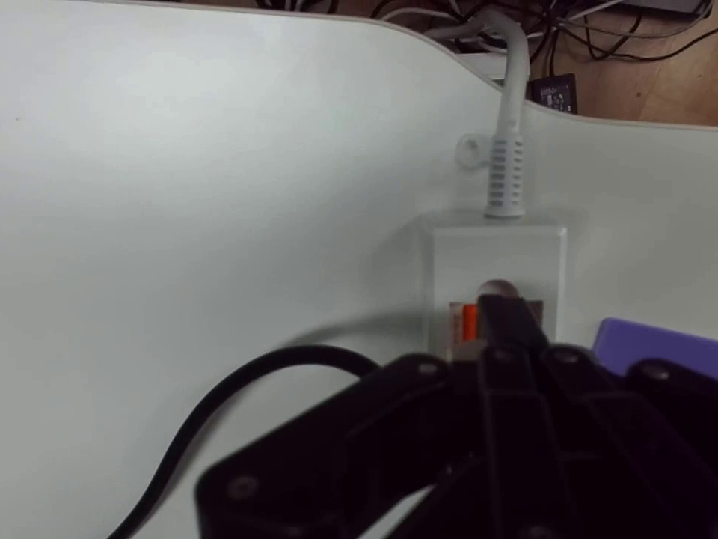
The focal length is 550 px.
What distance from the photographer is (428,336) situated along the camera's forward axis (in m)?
0.198

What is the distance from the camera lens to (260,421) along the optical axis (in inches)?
10.03

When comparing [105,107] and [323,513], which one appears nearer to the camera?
[323,513]

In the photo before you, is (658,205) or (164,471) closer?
(658,205)

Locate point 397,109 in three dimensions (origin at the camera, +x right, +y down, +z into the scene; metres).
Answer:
(0.015, -0.061, 0.210)

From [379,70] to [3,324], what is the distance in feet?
0.621

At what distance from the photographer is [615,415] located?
0.094 metres

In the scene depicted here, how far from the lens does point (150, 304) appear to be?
0.787ft

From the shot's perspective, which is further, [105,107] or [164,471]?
[164,471]

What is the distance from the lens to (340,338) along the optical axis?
0.786 feet

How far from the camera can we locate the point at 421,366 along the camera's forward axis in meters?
0.118

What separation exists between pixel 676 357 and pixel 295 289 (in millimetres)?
171

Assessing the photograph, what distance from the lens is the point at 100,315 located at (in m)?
0.243

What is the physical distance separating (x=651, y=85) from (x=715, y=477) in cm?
94.6

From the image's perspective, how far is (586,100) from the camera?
0.867 meters

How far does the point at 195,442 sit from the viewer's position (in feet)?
0.849

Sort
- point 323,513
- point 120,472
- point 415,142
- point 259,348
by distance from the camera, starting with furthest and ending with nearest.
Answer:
point 120,472, point 259,348, point 415,142, point 323,513

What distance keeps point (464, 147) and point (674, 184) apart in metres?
0.087

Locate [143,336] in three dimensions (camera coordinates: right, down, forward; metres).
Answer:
(-0.092, 0.029, 0.245)

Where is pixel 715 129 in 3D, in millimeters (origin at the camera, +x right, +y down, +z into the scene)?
(140, -55, 205)

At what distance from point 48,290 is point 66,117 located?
0.072 m

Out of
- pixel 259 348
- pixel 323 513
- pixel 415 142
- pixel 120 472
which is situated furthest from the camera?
pixel 120 472
